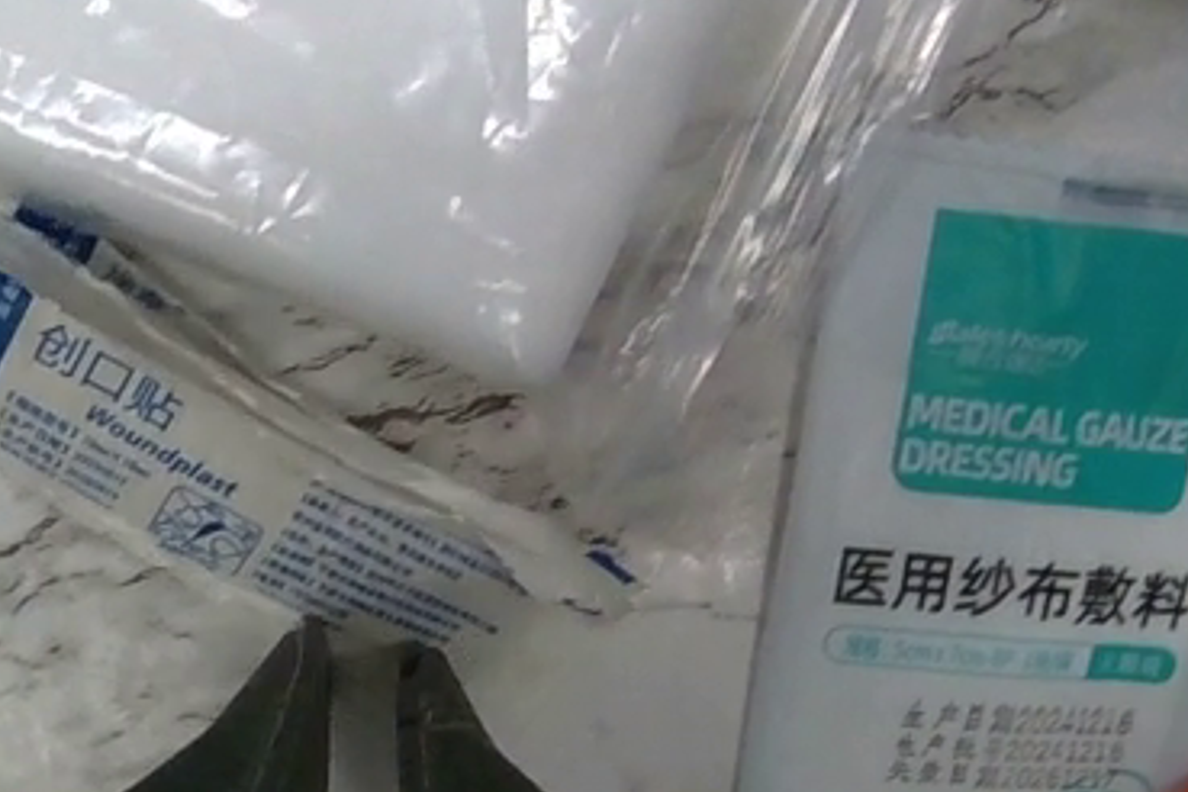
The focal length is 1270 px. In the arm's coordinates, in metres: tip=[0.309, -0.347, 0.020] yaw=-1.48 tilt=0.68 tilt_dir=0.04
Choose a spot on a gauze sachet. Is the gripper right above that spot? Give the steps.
Gauze sachet: pixel (1060, 346)
Going straight down, the gripper lands at: (367, 671)
Error right in the picture ~ 0.080 m
Error up in the picture ~ 0.038 m
Picture right, in the arm's axes = (cos(yaw), sin(yaw)) = (cos(-1.48), sin(-1.48)) = (0.091, -0.996)
Picture up, in the arm's axes = (-sin(yaw), cos(yaw)) = (0.996, 0.091)
Move = error right * picture right + error up * picture up = 0.080 * (0.091, -0.996) + 0.038 * (0.996, 0.091) = (0.045, -0.076) m
Goal = tip + move = (0.309, -0.347) + (0.045, -0.076) = (0.354, -0.423) m
Distance to move = sqrt(0.045**2 + (-0.076)**2) = 0.088 m
Lined up (within 0.02 m)? 0.088 >= 0.02, so no
